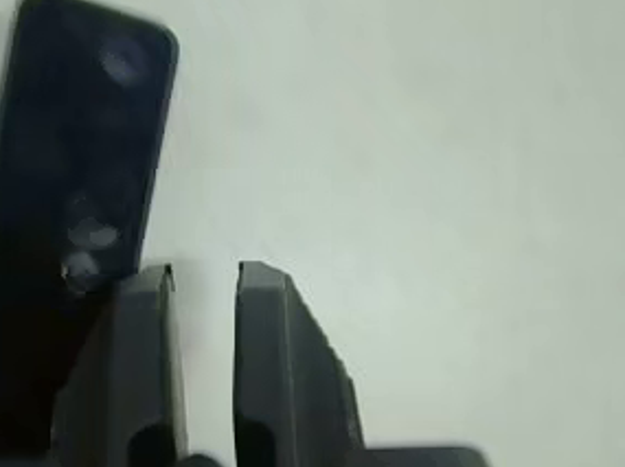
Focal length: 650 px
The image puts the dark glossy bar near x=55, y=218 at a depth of 11 cm.
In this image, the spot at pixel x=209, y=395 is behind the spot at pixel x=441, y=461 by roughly 7 cm.
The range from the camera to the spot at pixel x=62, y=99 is 11 cm.
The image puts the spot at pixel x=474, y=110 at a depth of 16 cm.
